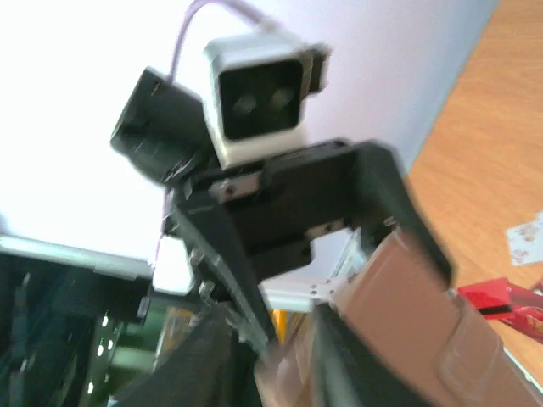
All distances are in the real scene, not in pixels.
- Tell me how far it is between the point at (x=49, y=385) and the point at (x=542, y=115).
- 181.9 in
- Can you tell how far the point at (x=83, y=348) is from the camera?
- 136.3 in
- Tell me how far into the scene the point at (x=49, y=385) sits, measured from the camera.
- 139.3 in
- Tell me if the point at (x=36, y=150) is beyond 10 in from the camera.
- yes
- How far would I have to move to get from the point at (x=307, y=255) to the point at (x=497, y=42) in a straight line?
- 23.9 in
